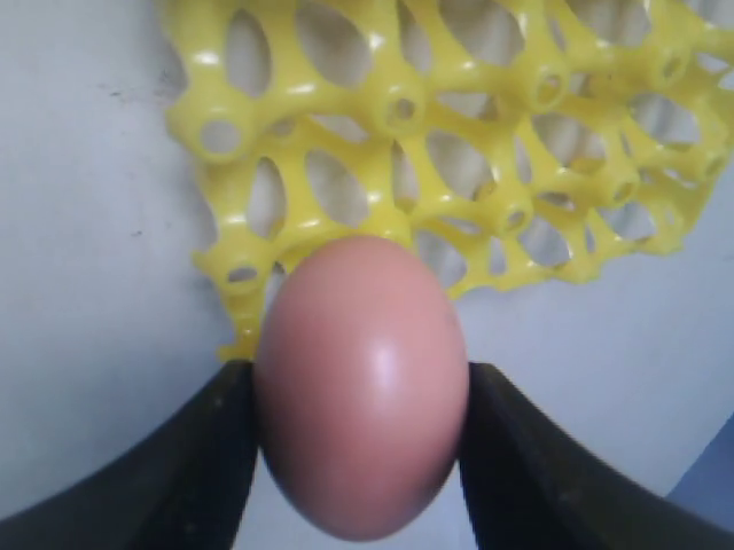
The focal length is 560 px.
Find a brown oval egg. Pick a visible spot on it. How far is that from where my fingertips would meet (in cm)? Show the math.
Where the fingertips would meet: pixel (362, 401), depth ≈ 12.0 cm
Brown oval egg: pixel (362, 371), depth ≈ 9.6 cm
Forward = object depth - fingertip depth = 9.6 - 12.0 = -2.4 cm
Right of the fingertips ≈ 0.0 cm
Down from the fingertips ≈ -1.1 cm
Straight-line distance = √(forward² + right² + down²) = √((-2.4)² + 0.0² + (-1.1)²) = 2.6 cm
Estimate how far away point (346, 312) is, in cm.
10.0
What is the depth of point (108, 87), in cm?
16.4
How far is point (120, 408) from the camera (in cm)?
24.4
